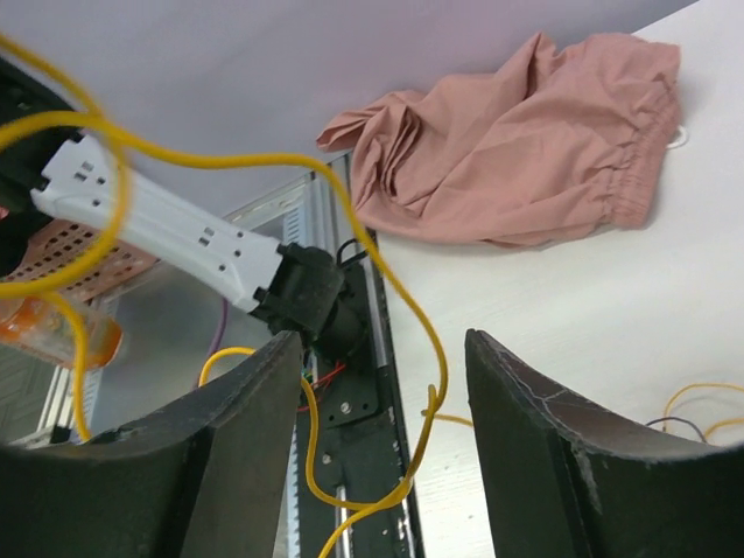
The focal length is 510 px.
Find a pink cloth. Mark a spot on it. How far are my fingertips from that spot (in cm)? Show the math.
Where the fingertips would meet: pixel (380, 338), depth: about 15.0 cm
Pink cloth: pixel (525, 140), depth: about 52.0 cm
Ahead = object depth - fingertip depth = 52.0 - 15.0 = 37.0 cm
Right of the fingertips: about 14.6 cm
Down from the fingertips: about -16.3 cm
Total distance = sqrt(ahead^2 + right^2 + down^2) = sqrt(37.0^2 + 14.6^2 + (-16.3)^2) = 43.0 cm
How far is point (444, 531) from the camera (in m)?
0.42
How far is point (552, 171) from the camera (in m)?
0.51
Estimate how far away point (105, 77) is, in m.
0.62
